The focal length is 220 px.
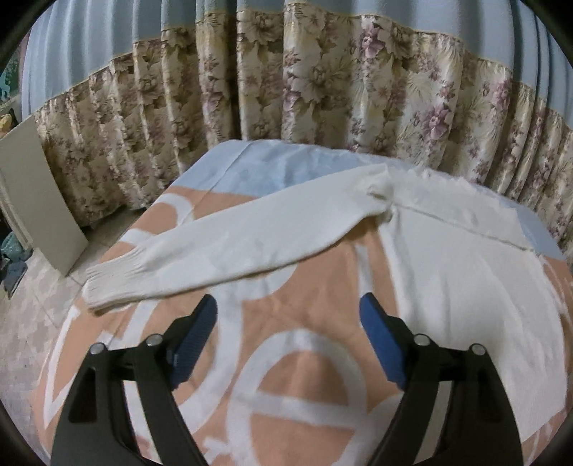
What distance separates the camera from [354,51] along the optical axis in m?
0.47

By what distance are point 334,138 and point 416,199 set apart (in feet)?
1.51

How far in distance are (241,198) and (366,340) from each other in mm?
255

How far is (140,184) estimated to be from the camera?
3.172ft

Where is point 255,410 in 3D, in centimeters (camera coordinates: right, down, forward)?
(-2.4, 13.2, 12.7)

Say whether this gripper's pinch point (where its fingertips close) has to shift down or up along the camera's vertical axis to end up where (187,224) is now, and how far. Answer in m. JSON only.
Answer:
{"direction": "up", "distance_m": 0.049}

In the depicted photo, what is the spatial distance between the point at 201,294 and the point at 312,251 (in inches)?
5.08

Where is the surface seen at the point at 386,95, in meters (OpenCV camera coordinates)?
(0.302, -0.423, 0.518)

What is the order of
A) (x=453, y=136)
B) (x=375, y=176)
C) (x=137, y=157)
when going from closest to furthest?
(x=375, y=176), (x=453, y=136), (x=137, y=157)

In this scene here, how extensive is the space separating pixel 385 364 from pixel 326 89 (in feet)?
2.37

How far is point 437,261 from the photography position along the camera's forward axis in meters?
0.23

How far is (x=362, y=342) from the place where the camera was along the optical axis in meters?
0.17

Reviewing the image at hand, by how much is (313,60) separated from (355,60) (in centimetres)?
13.7

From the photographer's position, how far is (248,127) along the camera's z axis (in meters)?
0.65

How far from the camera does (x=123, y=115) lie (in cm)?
68.9

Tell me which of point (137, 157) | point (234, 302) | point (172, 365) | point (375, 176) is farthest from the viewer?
point (137, 157)

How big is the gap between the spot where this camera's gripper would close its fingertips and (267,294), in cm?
8.3

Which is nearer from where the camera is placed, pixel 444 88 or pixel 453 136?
pixel 444 88

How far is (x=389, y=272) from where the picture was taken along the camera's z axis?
22.9 cm

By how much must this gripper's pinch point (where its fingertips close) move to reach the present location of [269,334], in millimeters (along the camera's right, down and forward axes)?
(-14, 51, 48)

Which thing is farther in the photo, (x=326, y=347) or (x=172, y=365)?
(x=326, y=347)

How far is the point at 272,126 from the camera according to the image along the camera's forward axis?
69.8 cm

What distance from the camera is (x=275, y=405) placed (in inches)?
5.17

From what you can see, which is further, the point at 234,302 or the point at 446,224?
the point at 446,224

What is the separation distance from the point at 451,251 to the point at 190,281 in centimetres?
33.4

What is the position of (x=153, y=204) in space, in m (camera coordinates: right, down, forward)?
(-0.212, -0.048, 0.302)

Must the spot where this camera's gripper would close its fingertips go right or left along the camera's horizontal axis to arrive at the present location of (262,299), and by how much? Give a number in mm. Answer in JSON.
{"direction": "left", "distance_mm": 23}
